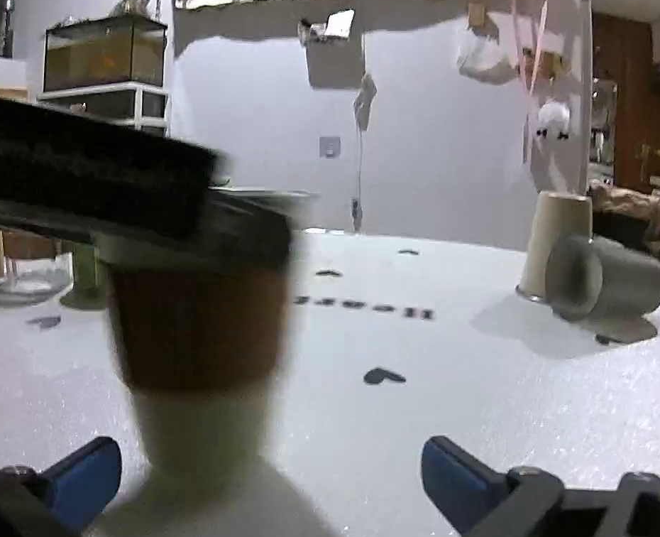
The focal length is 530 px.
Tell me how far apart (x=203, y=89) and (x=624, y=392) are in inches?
52.95

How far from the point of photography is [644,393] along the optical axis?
0.952 ft

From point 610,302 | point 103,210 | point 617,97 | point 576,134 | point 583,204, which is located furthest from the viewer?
point 617,97

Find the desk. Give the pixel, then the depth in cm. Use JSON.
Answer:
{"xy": [619, 423], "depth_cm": 25.4}

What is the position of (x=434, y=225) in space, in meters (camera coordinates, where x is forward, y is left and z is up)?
(1.337, -0.269, 0.111)

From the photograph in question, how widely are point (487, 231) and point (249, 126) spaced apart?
682 millimetres

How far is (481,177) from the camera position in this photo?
1.28 meters

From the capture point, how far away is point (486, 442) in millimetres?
238

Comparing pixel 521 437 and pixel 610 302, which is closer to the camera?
pixel 521 437

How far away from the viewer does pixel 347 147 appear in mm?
1345

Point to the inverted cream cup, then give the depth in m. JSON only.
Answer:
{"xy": [551, 241], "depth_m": 0.478}

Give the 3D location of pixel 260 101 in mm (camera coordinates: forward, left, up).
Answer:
(1363, 178, 451)

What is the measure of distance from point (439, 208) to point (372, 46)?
0.45 metres

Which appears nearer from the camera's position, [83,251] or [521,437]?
[521,437]

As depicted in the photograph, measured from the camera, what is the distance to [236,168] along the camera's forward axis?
1.42 meters

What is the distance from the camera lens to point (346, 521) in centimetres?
18.0

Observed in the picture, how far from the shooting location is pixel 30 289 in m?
0.43

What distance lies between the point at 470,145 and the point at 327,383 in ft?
3.64

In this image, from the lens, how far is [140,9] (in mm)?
1317

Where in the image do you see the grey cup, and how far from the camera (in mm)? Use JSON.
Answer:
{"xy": [602, 281], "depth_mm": 390}
